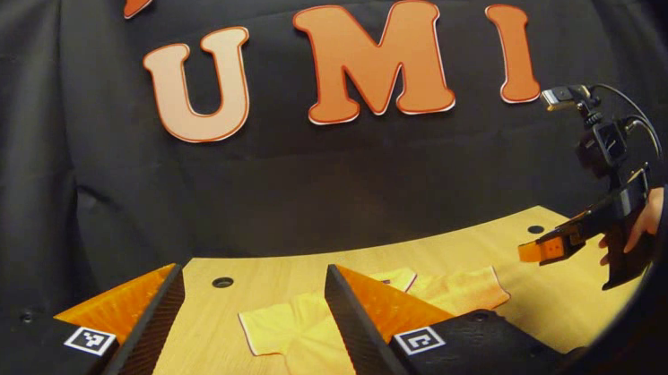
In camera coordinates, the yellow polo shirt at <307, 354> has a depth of 37.4 centimeters.
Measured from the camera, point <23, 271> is 36.6 centimeters away.
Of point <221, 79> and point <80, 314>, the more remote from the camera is point <221, 79>.
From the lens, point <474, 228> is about 70.3 centimeters away.
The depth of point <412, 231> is 79.0 centimeters.
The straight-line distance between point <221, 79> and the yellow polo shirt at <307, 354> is 67.2 centimeters.
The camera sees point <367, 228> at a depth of 77.5 centimeters.
